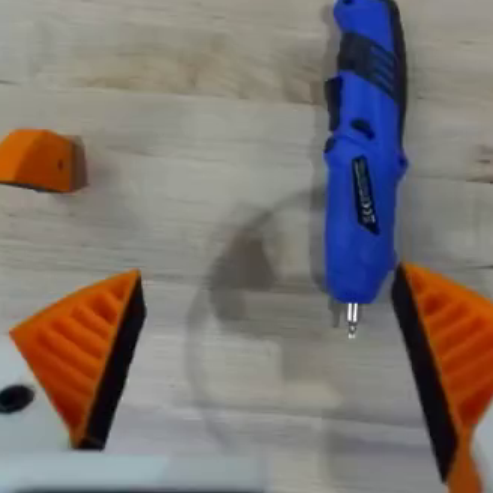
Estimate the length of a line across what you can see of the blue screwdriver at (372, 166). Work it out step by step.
True span ≈ 5.3 cm
Edge pixels: (328, 166), (408, 166)
Span in the image = 408 - 328 = 80 px
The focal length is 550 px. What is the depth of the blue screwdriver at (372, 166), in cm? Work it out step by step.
Distance = focal length * true span / span in the image = 550 * 5.3 / 80 = 36.4 cm
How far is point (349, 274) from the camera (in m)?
0.358
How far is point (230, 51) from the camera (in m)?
0.398
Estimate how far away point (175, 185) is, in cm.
40.3
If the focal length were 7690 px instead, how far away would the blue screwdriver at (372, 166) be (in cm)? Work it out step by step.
Distance = focal length * true span / span in the image = 7690 * 5.3 / 80 = 509.5 cm
